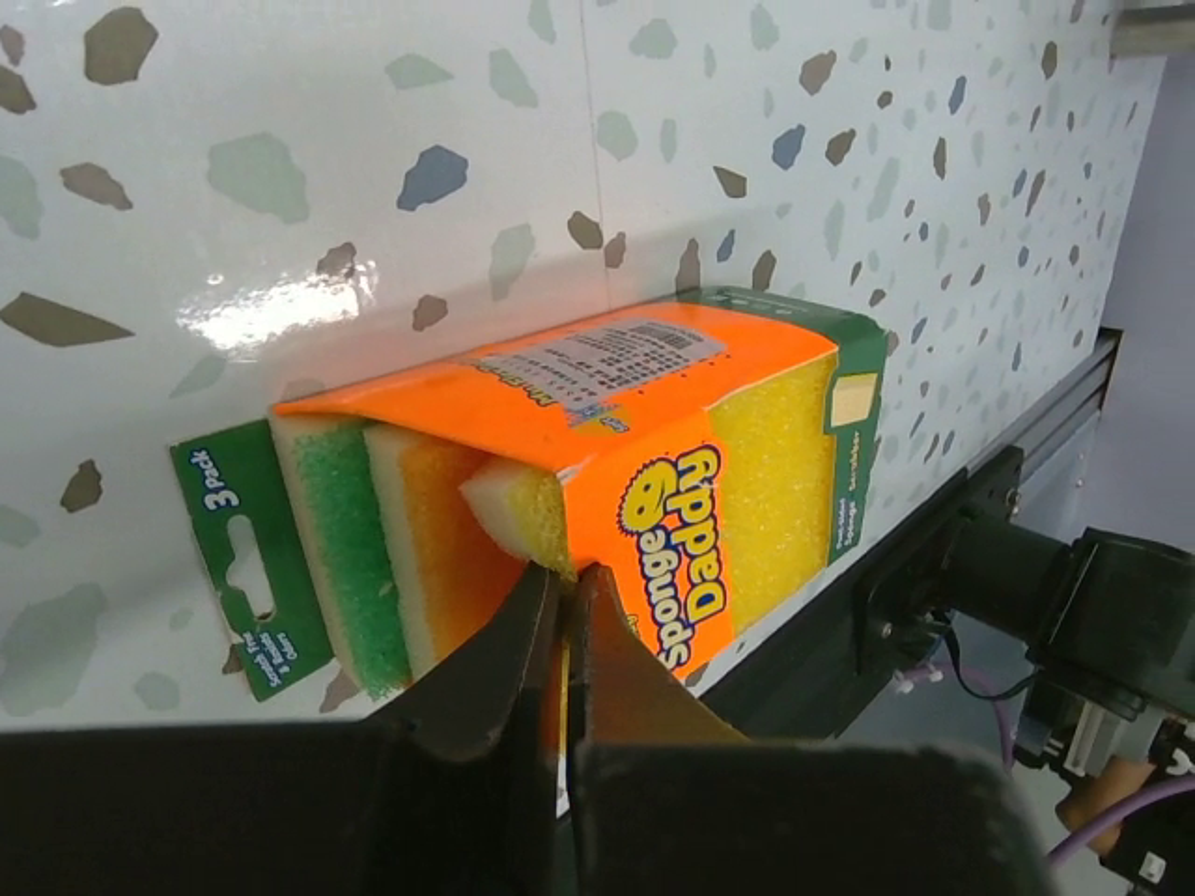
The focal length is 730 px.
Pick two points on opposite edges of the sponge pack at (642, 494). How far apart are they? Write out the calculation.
True span ≈ 14.8 cm
Edges: (316, 585), (874, 430)
Apparent span = √((874 − 316)² + (585 − 430)²) = 579 px
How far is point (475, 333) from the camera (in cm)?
18.5
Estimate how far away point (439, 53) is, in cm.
15.6
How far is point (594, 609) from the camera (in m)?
0.113
